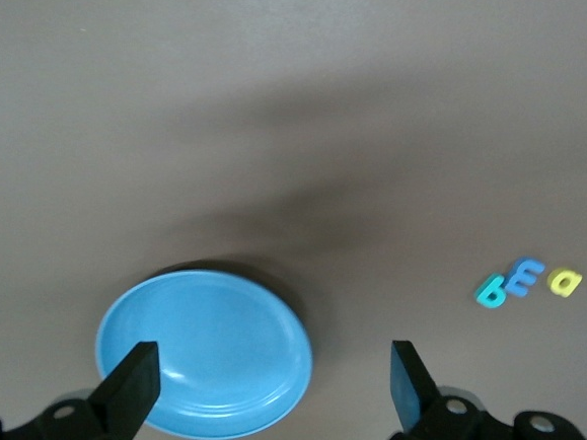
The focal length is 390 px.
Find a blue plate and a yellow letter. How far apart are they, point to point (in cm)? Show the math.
Blue plate: at (205, 354), depth ≈ 38.5 cm
Yellow letter: at (564, 281), depth ≈ 37.1 cm
Difference in the image plane ≈ 35.3 cm
Depth difference = 38.5 − 37.1 = 1.4 cm
Total distance = √(difference in the image plane² + depth difference²) = √(35.3² + 1.4²) = 35.3 cm
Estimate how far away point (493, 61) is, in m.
0.30
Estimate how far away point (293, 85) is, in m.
0.30
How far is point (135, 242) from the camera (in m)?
0.35
